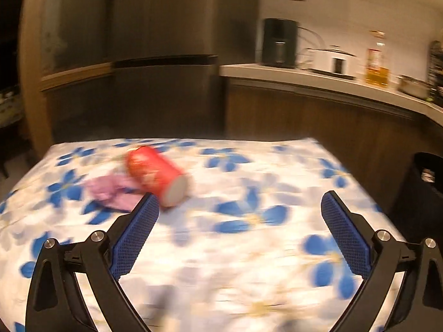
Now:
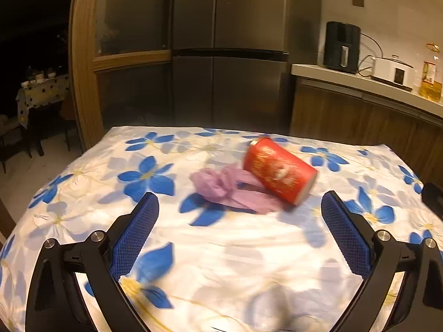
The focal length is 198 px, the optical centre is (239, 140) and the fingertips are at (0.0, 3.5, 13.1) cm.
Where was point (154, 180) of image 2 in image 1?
[70, 189]
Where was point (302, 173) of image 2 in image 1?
[166, 176]
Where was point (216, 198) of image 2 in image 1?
[102, 202]
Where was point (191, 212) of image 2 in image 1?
[88, 214]
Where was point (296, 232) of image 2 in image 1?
[164, 232]
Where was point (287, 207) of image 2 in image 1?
[163, 208]
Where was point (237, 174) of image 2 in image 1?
[121, 180]
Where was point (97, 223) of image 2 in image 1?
[29, 224]
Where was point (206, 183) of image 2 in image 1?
[92, 189]
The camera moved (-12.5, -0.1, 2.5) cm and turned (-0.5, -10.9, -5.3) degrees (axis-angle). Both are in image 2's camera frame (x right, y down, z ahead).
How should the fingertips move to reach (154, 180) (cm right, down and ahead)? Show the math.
Same point in image 1: (70, 189)
Lens distortion: too large to triangulate
Estimated depth ≈ 27.0 cm
Right of the camera ≈ -12.7 cm
Down from the camera ≈ 5.8 cm
Offset = (right, down, depth) − fingertips = (-12.7, 5.8, 27.0) − (0.0, 3.5, 13.1) = (-12.7, 2.3, 13.9) cm
Is that point where the fingertips would close? no
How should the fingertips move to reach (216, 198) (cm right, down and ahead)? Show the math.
Same point in image 1: (102, 202)
Lens distortion: too large to triangulate
Estimated depth ≈ 22.7 cm
Right of the camera ≈ -2.8 cm
Down from the camera ≈ 6.8 cm
Offset = (right, down, depth) − fingertips = (-2.8, 6.8, 22.7) − (0.0, 3.5, 13.1) = (-2.8, 3.3, 9.6) cm
Is that point where the fingertips would close? no
